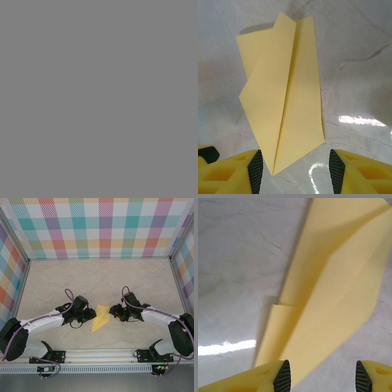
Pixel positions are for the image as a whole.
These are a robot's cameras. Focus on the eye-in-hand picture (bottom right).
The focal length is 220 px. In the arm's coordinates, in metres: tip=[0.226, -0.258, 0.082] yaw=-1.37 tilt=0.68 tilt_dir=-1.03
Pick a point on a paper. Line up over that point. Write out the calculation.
Paper: at (337, 278)
Where the gripper would land: (262, 324)
Gap right in the image ≈ 0.063 m
Gap up in the image ≈ 0.024 m
Image right, in the arm's axes = (cos(yaw), sin(yaw)) = (cos(-1.37), sin(-1.37)) = (0.199, -0.980)
Image up, in the arm's axes = (-sin(yaw), cos(yaw)) = (0.980, 0.199)
Move = gap right × image right + gap up × image up = 0.063 × (0.199, -0.980) + 0.024 × (0.980, 0.199) = (0.036, -0.057) m
New position = tip + move = (0.226, -0.258) + (0.036, -0.057) = (0.262, -0.315) m
Length of the move = √(0.036² + (-0.057)²) = 0.067 m
Lined up to begin with (within 0.02 m)? 0.067 ≥ 0.02, so no
